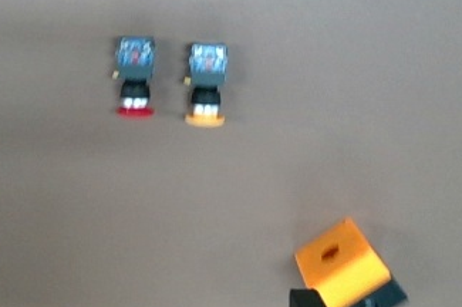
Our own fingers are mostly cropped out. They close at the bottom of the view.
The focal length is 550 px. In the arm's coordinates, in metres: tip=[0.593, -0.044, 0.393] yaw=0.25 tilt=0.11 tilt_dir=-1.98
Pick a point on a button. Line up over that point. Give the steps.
Button: pixel (134, 77)
Spot straight below the gripper: (174, 81)
Error right in the picture ≈ -0.038 m
Error up in the picture ≈ 0.009 m
Picture right, in the arm's axes = (cos(yaw), sin(yaw)) = (cos(0.25), sin(0.25)) = (0.969, 0.247)
Picture up, in the arm's axes = (-sin(yaw), cos(yaw)) = (-0.247, 0.969)
Move = error right × picture right + error up × picture up = -0.038 × (0.969, 0.247) + 0.009 × (-0.247, 0.969) = (-0.039, -0.001) m
Goal = tip + move = (0.593, -0.044) + (-0.039, -0.001) = (0.554, -0.045) m
Length of the move = √((-0.039)² + (-0.001)²) = 0.039 m
Lined up already (within 0.02 m)? 0.039 ≥ 0.02, so no
